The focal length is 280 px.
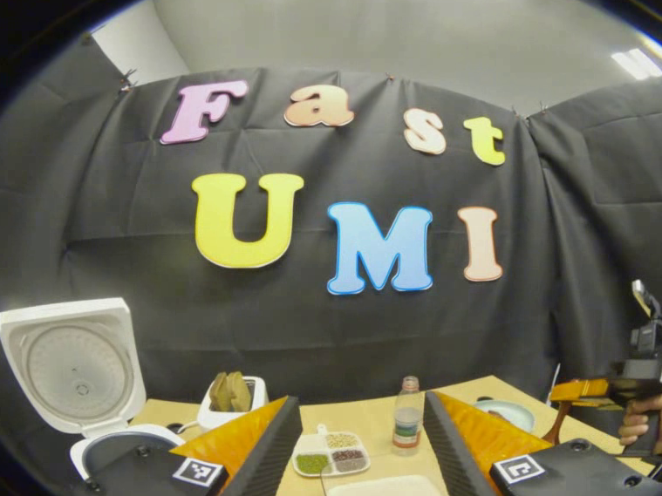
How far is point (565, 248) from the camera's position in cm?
79.8

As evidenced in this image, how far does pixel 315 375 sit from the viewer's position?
834 millimetres

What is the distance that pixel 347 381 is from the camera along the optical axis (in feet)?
2.77

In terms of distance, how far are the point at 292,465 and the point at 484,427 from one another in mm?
610

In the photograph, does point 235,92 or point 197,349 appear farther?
point 235,92

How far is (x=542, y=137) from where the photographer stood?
34.95 inches

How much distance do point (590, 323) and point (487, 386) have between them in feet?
1.62

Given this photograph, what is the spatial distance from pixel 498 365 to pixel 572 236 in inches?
26.96

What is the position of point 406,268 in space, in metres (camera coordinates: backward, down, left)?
(-0.893, 0.073, -0.251)

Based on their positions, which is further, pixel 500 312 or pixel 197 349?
pixel 500 312

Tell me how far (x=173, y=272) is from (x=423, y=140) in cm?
103.1

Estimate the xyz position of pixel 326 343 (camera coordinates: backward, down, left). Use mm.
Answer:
(-848, 347, 18)

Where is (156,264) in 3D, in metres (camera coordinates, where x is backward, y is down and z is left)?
(-0.773, 0.043, 0.568)

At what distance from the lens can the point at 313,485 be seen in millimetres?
371

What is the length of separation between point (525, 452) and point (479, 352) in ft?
3.46

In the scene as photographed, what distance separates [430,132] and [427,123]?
54 millimetres

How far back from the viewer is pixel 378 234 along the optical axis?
2.929 ft

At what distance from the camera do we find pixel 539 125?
895mm

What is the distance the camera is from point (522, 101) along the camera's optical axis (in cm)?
98.8

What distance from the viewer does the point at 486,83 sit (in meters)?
1.00
